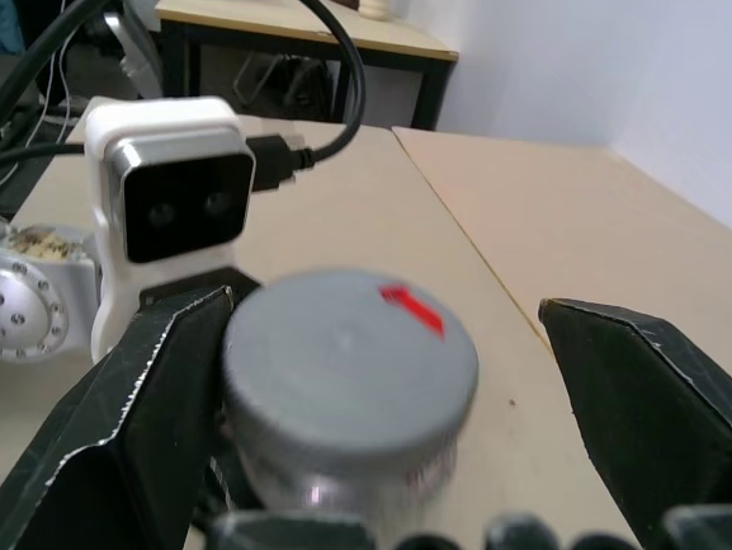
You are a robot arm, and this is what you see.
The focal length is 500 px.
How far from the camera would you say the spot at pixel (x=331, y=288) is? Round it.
Approx. 10 cm.
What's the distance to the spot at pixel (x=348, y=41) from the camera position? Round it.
Approx. 21 cm.
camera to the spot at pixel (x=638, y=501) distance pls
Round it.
Approx. 8 cm.
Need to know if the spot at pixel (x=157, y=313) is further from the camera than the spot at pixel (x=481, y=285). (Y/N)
N.
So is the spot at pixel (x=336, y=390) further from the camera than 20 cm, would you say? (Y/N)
N.
